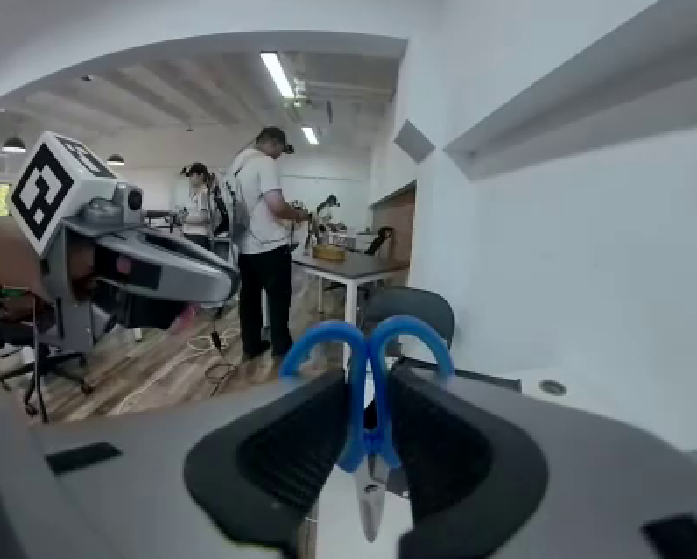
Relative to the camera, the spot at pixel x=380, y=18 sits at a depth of 1030 millimeters.
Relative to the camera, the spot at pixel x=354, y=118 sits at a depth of 4085 millimeters.
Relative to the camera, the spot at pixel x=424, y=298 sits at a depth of 1209 millimeters.
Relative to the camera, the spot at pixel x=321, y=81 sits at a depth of 2768 millimeters.
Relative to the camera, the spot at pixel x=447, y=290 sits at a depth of 1232 millimeters.
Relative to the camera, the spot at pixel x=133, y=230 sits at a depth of 199 millimeters.
